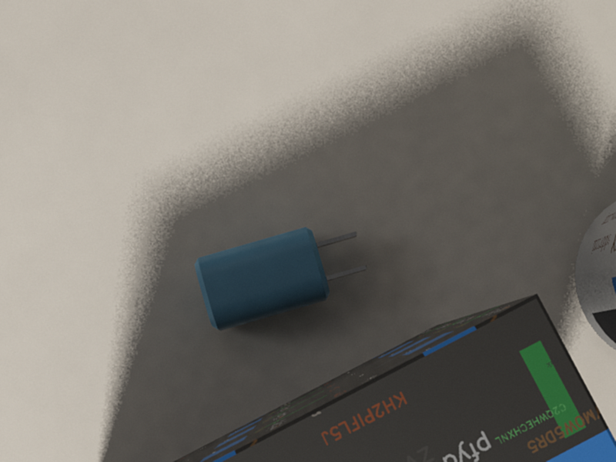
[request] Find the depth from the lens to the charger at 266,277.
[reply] About 0.457 metres
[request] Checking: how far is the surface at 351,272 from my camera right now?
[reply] About 0.468 metres
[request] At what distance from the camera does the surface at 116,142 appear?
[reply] About 0.490 metres
